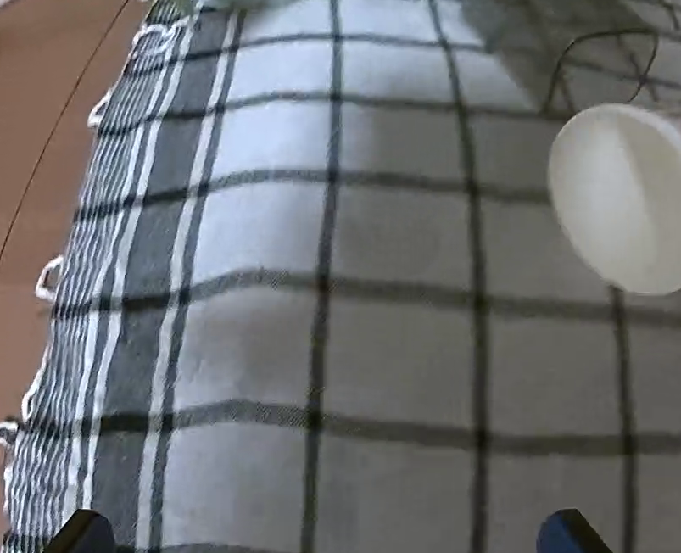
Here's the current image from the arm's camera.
Point (x=11, y=361) farther than point (x=130, y=525) by?
A. 0.5 centimetres
B. 2.0 centimetres
C. 1.0 centimetres
D. 4.1 centimetres
D. 4.1 centimetres
Which of point (x=184, y=0) or point (x=67, y=86) is the shorter distance from the camera?
A. point (x=184, y=0)
B. point (x=67, y=86)
A. point (x=184, y=0)
Which of these two is further from the camera: the checked cloth at (x=332, y=383), point (x=107, y=208)?
A. point (x=107, y=208)
B. the checked cloth at (x=332, y=383)
A. point (x=107, y=208)
Based on this photo, what's the distance between point (x=214, y=192) and the checked cloth at (x=332, y=383)?
A. 19.8 centimetres
B. 2.9 centimetres
C. 10.4 centimetres
D. 5.5 centimetres
C. 10.4 centimetres
